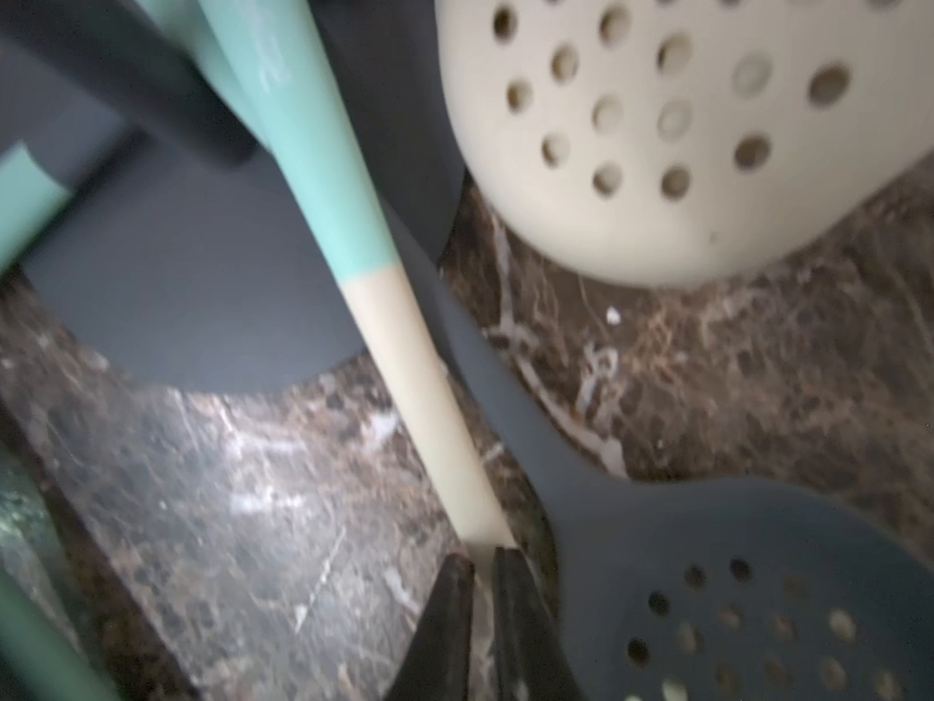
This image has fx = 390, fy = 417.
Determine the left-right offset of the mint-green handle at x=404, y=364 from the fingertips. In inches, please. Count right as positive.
-0.7
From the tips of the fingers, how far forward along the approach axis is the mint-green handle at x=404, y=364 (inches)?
0.5
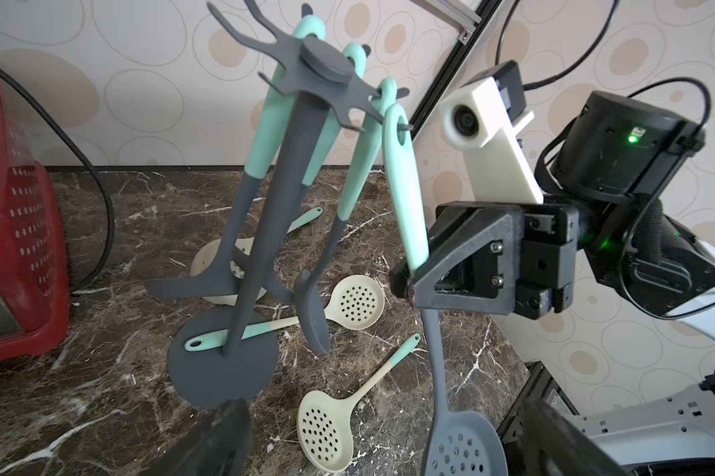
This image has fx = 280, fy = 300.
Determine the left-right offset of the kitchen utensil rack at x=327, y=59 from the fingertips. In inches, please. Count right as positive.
-1.2
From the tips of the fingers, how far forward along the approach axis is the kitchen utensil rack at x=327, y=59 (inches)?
4.7
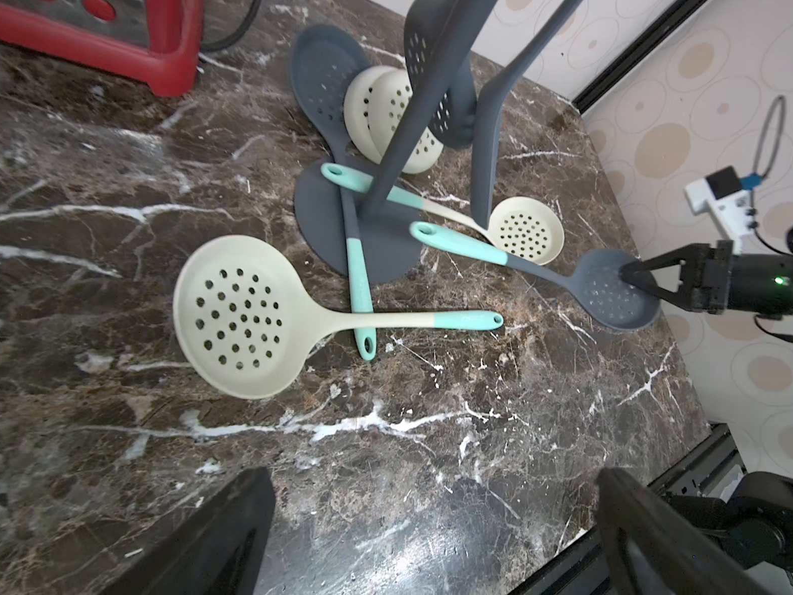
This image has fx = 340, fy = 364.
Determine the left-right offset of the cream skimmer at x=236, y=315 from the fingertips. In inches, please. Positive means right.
-5.3
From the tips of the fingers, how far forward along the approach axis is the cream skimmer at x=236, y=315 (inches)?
5.3
